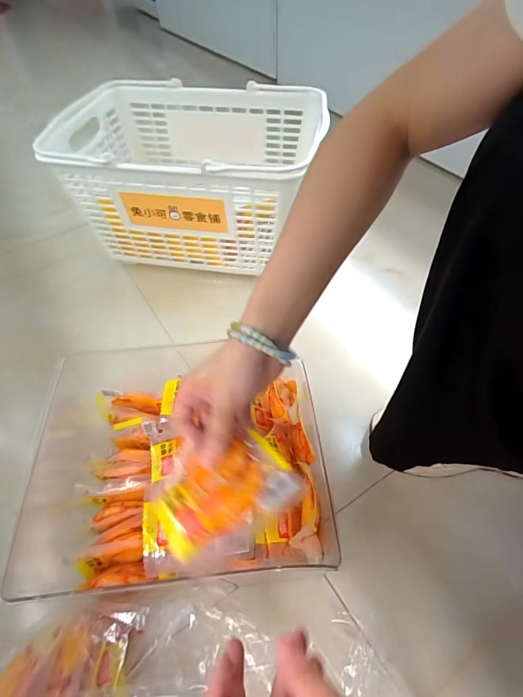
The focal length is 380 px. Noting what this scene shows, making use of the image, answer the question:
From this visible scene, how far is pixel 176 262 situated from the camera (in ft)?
2.339

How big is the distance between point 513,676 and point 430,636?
7.6cm

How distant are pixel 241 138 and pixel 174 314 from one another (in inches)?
14.92

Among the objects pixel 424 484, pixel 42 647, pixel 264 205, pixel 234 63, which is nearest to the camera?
pixel 42 647

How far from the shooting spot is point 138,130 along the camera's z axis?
777mm

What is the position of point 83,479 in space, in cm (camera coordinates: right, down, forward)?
(-20.9, 15.4, 44.1)

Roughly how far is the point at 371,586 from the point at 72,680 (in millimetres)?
310

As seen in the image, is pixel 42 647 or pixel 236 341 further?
pixel 42 647

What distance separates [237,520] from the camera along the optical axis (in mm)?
285

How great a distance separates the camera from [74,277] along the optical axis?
72.7 cm

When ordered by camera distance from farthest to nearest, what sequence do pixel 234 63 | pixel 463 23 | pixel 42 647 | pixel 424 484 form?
pixel 234 63, pixel 424 484, pixel 42 647, pixel 463 23

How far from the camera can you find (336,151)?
284 mm

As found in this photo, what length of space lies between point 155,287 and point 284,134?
1.258 feet

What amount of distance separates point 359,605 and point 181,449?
0.287 m

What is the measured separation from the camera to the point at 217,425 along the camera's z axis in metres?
0.301

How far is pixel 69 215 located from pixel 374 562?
0.904m

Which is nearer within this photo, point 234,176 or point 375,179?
point 375,179

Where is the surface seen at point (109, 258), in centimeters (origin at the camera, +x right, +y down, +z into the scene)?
(-29.9, -17.7, 74.4)

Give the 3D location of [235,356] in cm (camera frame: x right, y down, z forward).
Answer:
(-2.0, 0.6, 29.9)

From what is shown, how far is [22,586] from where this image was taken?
375 mm

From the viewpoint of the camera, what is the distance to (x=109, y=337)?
0.658 m

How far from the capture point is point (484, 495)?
18.65 inches

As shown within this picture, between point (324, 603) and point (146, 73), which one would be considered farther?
point (146, 73)
